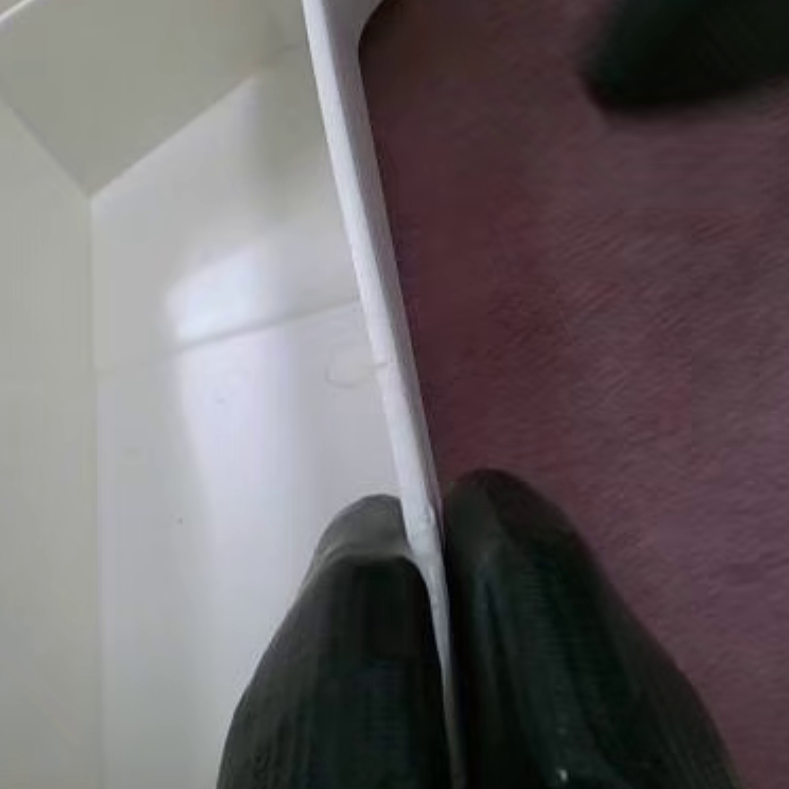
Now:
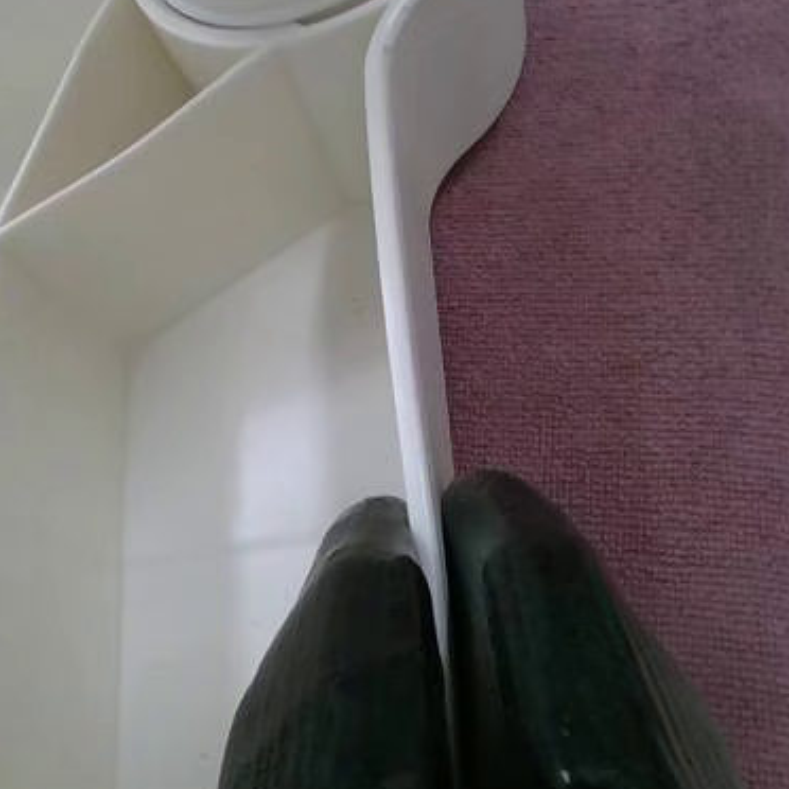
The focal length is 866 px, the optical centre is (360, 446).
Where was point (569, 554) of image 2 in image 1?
on the gripper
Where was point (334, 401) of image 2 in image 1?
hidden
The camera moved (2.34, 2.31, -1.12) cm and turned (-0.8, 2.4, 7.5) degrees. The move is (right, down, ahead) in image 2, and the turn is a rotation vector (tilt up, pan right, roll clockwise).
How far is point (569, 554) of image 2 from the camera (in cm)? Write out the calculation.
In image 1: it moves with the camera, so can't triangulate
Estimated depth ≈ 7.0 cm
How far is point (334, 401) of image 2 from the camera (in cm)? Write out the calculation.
In image 1: hidden, so can't triangulate
Estimated depth ≈ 13.9 cm
